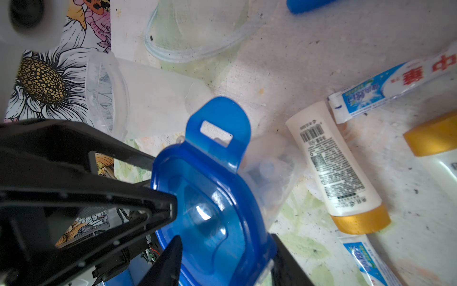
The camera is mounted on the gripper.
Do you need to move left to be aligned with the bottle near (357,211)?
no
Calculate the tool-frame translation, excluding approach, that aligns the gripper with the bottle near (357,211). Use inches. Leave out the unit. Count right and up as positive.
4.7, -0.9
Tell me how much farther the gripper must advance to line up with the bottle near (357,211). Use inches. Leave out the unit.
1.7
